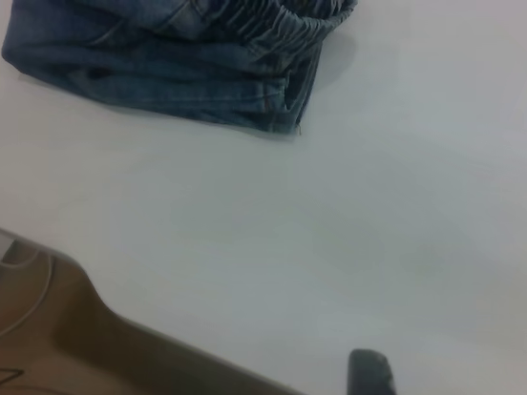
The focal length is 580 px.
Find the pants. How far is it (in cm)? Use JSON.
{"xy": [179, 56], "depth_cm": 45.0}
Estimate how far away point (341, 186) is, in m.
0.445
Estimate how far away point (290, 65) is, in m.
0.459
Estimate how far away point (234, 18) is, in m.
0.411
